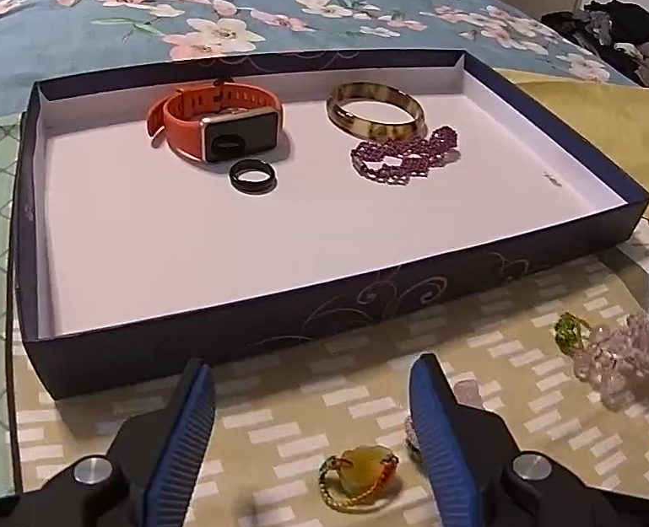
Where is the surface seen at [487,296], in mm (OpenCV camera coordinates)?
(70, 15, 217)

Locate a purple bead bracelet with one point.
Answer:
(405, 153)

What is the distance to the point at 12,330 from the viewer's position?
0.551 ft

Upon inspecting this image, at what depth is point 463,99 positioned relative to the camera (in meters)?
0.361

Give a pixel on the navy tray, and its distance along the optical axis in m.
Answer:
(306, 323), 0.177 m

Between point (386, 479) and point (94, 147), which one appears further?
point (94, 147)

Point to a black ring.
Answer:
[254,177]

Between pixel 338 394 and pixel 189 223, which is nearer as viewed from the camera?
pixel 338 394

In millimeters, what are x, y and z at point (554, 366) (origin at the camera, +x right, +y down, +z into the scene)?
(93, 42, 193)

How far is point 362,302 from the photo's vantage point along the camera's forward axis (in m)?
0.182

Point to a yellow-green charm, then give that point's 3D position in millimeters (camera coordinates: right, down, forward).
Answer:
(359, 471), at (10, 61, 144)

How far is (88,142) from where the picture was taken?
25.8cm

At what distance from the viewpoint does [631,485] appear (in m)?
0.154

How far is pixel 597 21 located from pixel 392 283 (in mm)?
1750

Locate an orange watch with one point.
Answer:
[213, 120]

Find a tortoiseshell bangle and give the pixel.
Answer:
(376,112)

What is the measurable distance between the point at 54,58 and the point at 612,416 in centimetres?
52.8

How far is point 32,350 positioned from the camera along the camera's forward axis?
0.132 meters

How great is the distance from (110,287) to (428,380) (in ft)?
0.440

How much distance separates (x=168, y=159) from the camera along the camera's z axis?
255 millimetres

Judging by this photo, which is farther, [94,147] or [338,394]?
[94,147]

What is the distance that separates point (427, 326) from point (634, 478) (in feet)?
0.340

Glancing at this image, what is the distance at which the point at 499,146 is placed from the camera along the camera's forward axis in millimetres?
315
